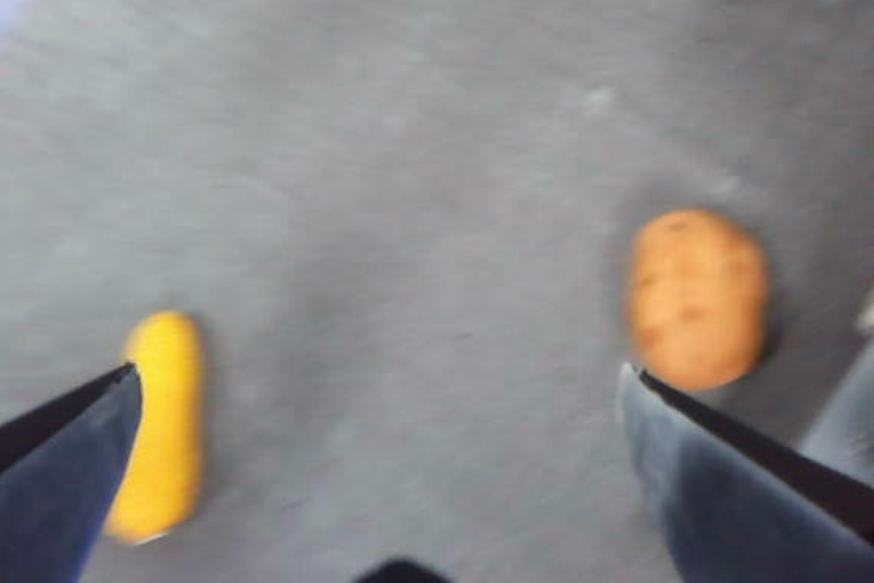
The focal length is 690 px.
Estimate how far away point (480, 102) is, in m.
0.466
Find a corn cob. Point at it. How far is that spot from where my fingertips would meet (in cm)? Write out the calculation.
Where the fingertips would meet: at (392, 381), depth ≈ 13.4 cm
Corn cob: at (162, 423), depth ≈ 41.0 cm
Ahead = object depth − fingertip depth = 41.0 − 13.4 = 27.6 cm
Right of the fingertips ≈ -13.5 cm
Down from the fingertips ≈ 7.7 cm
Distance = √(ahead² + right² + down²) = √(27.6² + (-13.5)² + 7.7²) = 31.7 cm
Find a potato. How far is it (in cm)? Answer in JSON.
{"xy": [697, 298], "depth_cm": 33.2}
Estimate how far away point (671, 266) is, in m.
0.344
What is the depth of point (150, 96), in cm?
56.3
